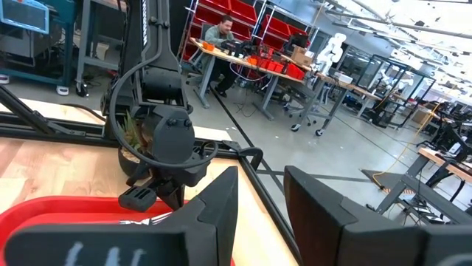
Range to the potted plant seen at column 128, row 161?
1) 491 millimeters 2) 4748 millimeters 3) 1046 millimeters 4) 2229 millimeters
1)
On which side, left or right, of the fingers is the potted plant seen at column 128, row 161?
1) left 2) right
1)
